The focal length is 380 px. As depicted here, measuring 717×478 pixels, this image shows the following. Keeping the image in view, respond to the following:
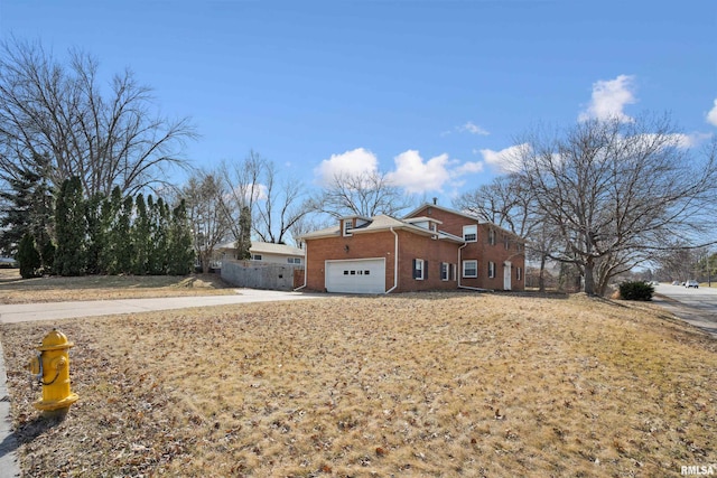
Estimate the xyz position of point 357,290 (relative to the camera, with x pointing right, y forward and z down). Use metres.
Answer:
(-0.03, 22.22, 3.00)

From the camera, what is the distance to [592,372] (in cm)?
548

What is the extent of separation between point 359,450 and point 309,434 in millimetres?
544

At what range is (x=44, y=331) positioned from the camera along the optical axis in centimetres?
772

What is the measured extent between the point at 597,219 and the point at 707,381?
18166 millimetres

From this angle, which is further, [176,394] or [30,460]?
[176,394]

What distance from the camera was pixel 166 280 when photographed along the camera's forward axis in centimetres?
2547

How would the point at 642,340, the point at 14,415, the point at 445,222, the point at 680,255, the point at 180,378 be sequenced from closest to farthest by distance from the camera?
1. the point at 14,415
2. the point at 180,378
3. the point at 642,340
4. the point at 680,255
5. the point at 445,222

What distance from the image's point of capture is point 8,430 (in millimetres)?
3643

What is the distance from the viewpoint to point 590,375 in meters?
5.34

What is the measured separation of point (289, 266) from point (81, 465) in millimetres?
22868

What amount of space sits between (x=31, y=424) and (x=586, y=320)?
10553mm

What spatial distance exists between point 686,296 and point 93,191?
177ft

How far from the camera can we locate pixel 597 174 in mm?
19703

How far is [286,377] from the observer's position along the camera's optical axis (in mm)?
5246

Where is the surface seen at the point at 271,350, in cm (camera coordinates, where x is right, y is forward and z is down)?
(-148, 651, 191)

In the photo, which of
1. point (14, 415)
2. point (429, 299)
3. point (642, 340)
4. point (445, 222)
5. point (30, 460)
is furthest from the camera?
point (445, 222)

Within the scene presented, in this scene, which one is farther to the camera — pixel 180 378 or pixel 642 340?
pixel 642 340

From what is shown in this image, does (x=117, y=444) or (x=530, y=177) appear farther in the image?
(x=530, y=177)

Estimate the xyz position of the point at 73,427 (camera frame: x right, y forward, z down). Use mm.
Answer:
(-2851, 3811, 1882)

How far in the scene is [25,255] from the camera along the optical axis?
25375 mm

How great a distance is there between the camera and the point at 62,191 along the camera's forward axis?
980 inches

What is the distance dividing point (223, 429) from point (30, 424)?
191cm
